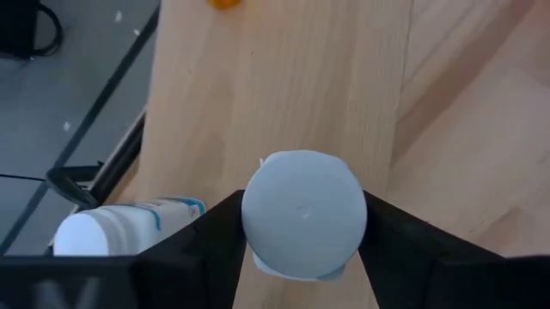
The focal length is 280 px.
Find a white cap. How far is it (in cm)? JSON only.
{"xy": [304, 204], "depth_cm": 8.3}
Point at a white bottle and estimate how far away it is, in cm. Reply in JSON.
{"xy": [117, 230], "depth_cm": 14.2}
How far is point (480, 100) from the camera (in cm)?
28.5
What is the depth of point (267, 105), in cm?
20.1
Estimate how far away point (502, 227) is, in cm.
27.6
